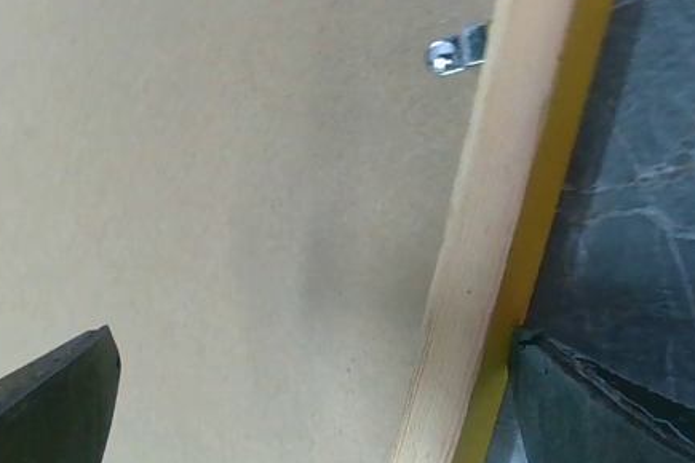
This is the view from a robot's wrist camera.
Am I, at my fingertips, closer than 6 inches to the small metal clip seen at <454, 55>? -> Yes
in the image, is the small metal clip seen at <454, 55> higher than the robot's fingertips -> Yes
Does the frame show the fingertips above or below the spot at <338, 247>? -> Below
